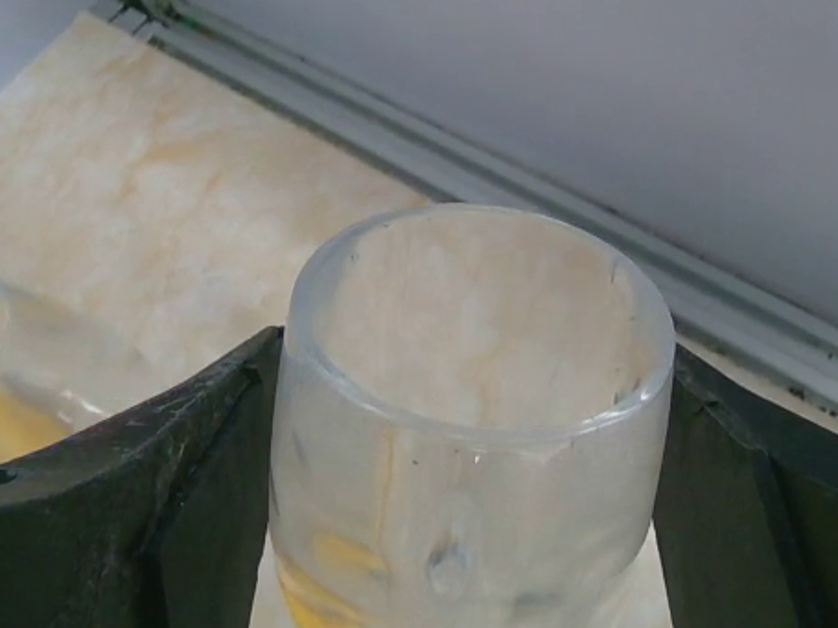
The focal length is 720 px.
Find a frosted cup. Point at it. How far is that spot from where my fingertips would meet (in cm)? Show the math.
Where the fingertips would meet: at (468, 354), depth ≈ 14.9 cm
Frosted cup: at (476, 380), depth ≈ 15.9 cm
Ahead = object depth - fingertip depth = 15.9 - 14.9 = 1.0 cm
Right of the fingertips ≈ 0.1 cm
Down from the fingertips ≈ 0.7 cm
Total distance = sqrt(ahead^2 + right^2 + down^2) = sqrt(1.0^2 + 0.1^2 + 0.7^2) = 1.2 cm
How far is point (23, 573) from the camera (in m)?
0.061
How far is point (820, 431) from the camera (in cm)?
9.6
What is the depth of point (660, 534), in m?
0.137
